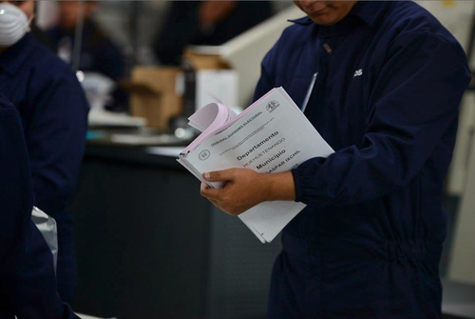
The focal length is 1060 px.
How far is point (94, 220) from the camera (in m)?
3.840
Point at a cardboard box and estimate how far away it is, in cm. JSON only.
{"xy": [155, 94], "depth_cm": 455.8}
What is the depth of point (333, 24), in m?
2.333
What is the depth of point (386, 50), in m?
2.200
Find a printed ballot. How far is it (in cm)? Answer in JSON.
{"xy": [256, 150], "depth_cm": 209.1}
